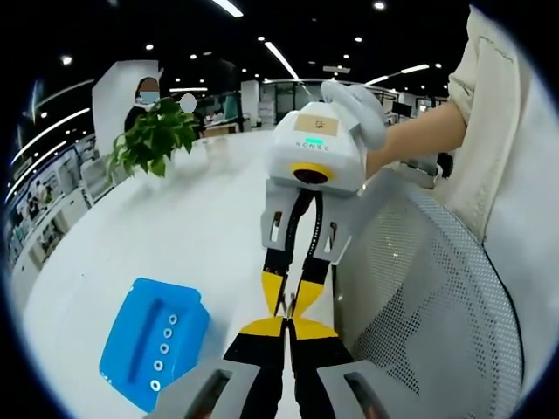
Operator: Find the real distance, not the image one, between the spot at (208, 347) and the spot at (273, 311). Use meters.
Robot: 0.111 m
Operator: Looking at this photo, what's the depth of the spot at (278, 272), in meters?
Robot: 0.165 m
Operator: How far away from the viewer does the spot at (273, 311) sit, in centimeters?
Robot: 16.8 cm
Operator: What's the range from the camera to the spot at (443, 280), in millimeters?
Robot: 134 mm
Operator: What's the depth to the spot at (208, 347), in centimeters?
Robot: 17.9 cm
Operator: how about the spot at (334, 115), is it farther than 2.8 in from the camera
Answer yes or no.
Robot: yes
